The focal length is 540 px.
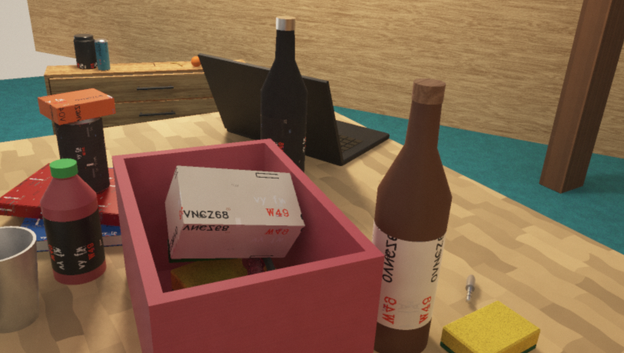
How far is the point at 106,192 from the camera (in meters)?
0.843

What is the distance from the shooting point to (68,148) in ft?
2.596

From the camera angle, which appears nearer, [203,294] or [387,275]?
[203,294]

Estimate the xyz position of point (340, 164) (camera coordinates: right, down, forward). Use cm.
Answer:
(5.7, -2.3, 107.1)

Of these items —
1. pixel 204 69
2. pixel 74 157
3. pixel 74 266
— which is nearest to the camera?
pixel 74 266

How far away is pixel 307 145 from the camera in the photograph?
3.572 feet

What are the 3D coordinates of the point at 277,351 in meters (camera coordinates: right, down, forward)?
(-0.030, 0.152, 0.466)

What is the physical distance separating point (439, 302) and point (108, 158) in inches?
27.53

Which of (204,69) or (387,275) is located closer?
(387,275)

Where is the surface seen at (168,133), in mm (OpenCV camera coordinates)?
(-318, -95, 1198)

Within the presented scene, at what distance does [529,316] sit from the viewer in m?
0.671

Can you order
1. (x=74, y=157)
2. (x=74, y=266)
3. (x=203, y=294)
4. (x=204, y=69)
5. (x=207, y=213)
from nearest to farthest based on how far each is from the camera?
(x=203, y=294) → (x=207, y=213) → (x=74, y=266) → (x=74, y=157) → (x=204, y=69)

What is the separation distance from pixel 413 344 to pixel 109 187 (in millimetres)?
538

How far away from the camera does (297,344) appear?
47.2 cm

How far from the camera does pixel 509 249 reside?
81.4cm

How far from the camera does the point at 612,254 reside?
0.814m

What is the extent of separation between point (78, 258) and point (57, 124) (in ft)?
0.721

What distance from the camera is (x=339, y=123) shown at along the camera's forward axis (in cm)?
127.4

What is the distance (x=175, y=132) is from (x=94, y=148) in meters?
0.403

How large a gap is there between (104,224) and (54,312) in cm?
17.7

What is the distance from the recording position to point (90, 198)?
2.192 feet

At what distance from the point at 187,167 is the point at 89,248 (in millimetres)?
210
